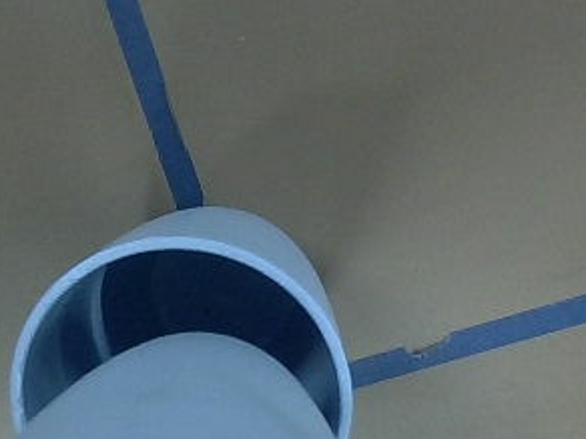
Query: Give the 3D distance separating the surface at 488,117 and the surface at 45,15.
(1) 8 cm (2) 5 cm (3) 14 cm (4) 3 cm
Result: (3)
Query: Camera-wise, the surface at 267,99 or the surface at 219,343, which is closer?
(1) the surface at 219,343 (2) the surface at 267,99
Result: (1)
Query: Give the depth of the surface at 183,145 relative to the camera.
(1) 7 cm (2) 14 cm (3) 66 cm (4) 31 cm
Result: (4)
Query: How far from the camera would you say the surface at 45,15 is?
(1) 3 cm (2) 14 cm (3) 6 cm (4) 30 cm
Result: (4)
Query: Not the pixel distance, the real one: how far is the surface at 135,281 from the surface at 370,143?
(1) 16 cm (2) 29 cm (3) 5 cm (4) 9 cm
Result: (4)
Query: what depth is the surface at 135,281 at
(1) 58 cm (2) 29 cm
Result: (2)
